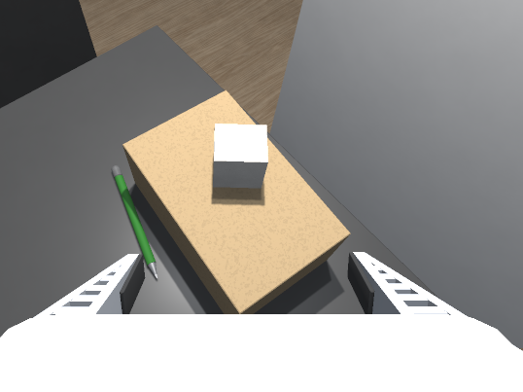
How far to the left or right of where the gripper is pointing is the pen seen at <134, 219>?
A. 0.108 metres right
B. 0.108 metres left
B

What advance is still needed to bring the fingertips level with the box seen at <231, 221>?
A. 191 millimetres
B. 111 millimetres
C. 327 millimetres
A

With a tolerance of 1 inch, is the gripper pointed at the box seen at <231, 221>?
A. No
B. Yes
A

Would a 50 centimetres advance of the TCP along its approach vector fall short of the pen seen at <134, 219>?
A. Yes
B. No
B

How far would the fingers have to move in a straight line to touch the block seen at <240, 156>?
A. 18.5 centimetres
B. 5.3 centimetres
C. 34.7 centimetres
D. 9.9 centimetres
A

